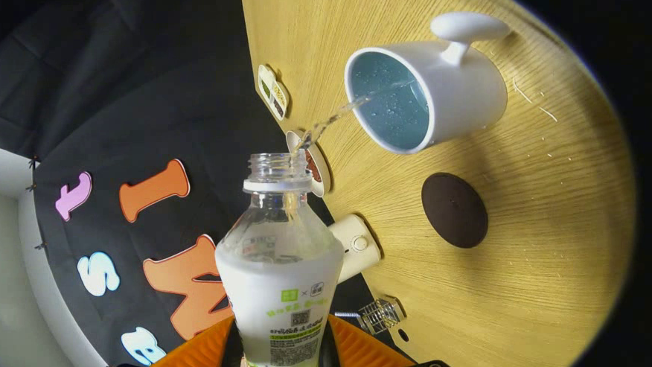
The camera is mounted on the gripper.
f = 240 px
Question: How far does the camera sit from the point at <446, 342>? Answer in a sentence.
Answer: The point at <446, 342> has a depth from the camera of 36.7 cm.

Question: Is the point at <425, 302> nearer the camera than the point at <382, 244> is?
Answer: Yes.

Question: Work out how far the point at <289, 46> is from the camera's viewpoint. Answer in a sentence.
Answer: The picture puts the point at <289, 46> at a depth of 41.8 cm.

